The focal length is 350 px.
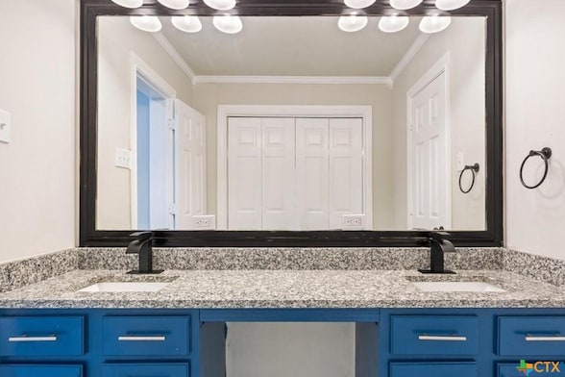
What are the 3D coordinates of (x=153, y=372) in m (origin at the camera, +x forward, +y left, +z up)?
(1.23, 0.45, -0.64)

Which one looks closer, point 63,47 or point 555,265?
point 555,265

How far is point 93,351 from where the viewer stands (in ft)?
4.07

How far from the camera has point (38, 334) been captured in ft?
4.04

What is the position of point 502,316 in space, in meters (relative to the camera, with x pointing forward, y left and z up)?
(1.21, -0.77, -0.45)

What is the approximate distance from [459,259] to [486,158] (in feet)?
1.70

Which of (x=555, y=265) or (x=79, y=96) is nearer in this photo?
(x=555, y=265)

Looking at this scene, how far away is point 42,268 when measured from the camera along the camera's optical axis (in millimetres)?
1504

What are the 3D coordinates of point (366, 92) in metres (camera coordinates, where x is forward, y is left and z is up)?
(1.79, -0.44, 0.50)

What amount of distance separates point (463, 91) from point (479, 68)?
5.3 inches

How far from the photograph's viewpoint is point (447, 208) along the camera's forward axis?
174 cm

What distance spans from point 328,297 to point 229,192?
2.58 feet

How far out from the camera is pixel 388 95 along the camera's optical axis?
1780 mm

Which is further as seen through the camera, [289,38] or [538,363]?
[289,38]

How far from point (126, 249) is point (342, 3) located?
1601 millimetres

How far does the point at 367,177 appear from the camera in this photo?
5.83ft

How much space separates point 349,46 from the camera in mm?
1772

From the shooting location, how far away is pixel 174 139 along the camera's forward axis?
1.83 metres

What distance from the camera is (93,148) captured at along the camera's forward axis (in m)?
1.75

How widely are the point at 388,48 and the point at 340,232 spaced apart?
97cm

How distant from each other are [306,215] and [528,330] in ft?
3.26
